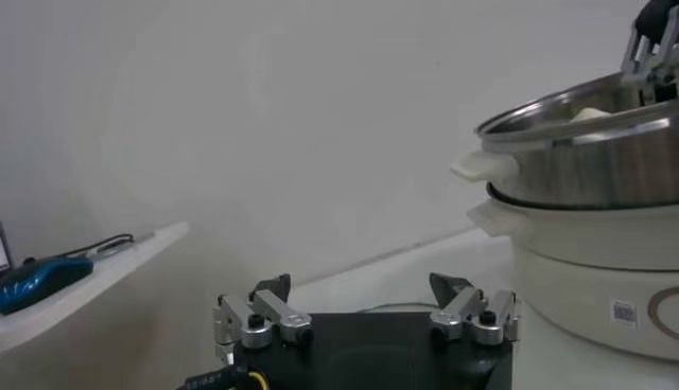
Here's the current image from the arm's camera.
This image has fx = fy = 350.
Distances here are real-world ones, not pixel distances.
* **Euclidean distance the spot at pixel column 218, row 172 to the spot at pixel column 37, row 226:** 38.1 centimeters.
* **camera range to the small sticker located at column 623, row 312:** 28.8 centimeters.
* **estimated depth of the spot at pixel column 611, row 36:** 61.8 centimeters.
